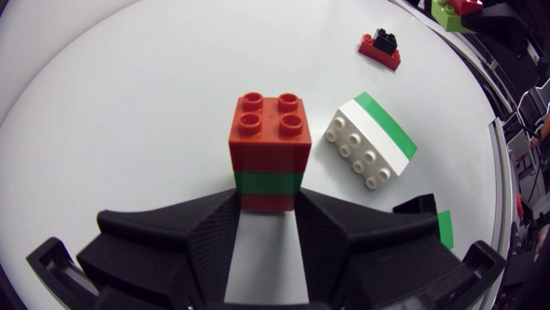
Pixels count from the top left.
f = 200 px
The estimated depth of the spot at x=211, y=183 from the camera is 0.125 m.
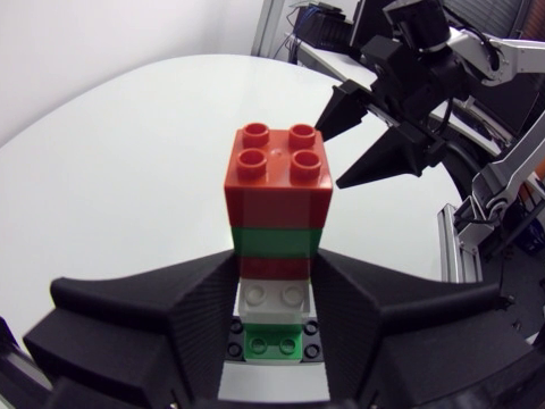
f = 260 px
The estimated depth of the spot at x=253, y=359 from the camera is 0.121 m.
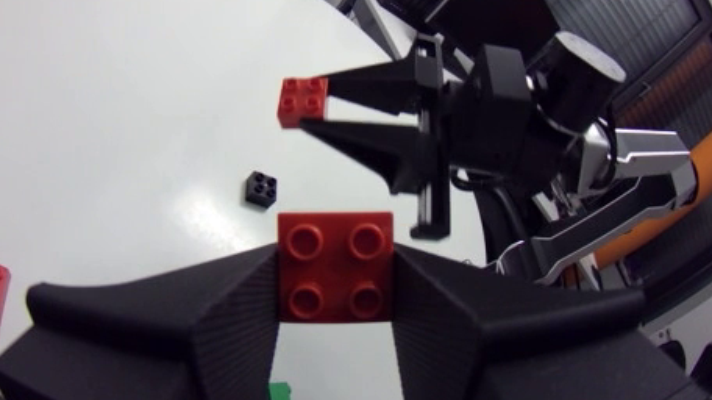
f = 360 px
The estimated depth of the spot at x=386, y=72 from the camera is 0.235 m.
